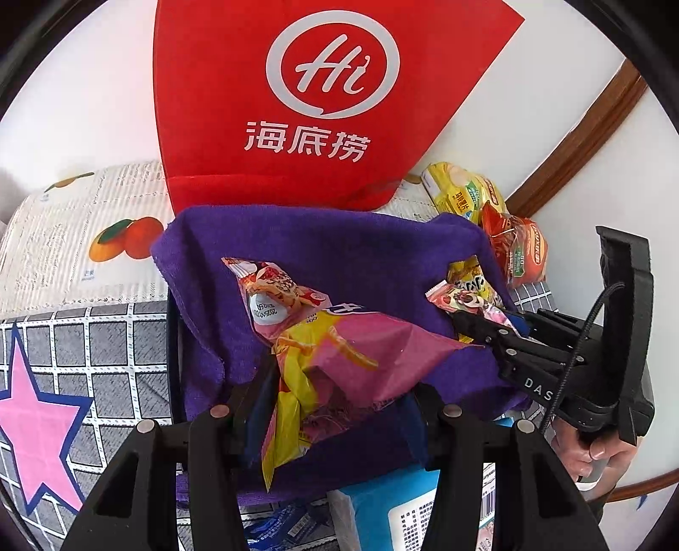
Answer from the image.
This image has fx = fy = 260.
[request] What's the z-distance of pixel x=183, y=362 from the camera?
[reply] The camera is separated from pixel x=183, y=362 by 15 centimeters.
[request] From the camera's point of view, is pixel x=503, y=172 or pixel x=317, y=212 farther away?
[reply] In terms of distance to the camera, between pixel x=317, y=212 and pixel x=503, y=172 the larger belongs to pixel x=503, y=172.
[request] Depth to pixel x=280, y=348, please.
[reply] Pixel x=280, y=348 lies at roughly 10 centimeters from the camera.
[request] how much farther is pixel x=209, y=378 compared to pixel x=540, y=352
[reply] The offset in depth of pixel x=209, y=378 relative to pixel x=540, y=352 is 3 centimeters.
